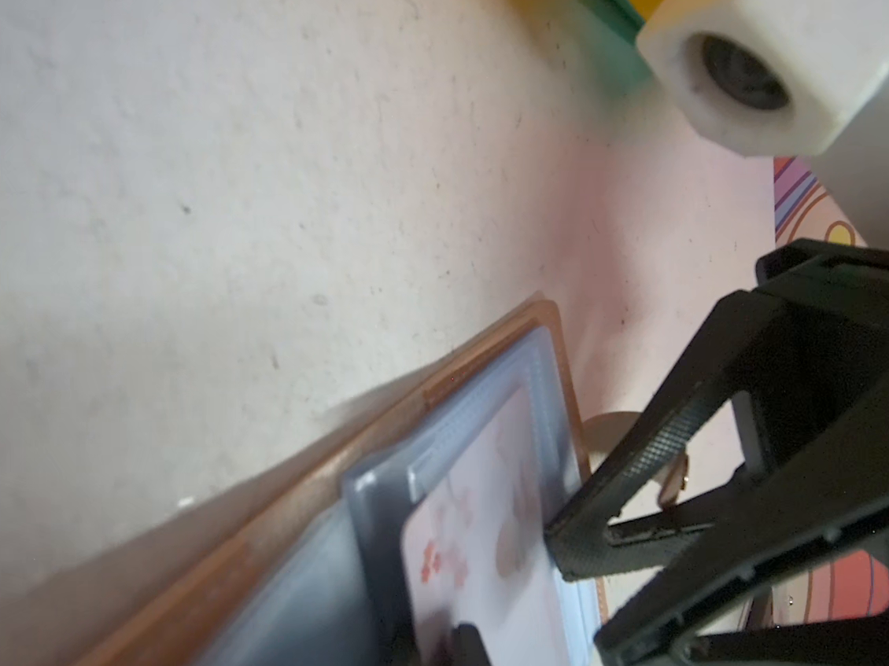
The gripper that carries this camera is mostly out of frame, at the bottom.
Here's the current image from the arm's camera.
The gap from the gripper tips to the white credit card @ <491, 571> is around 3 centimetres.
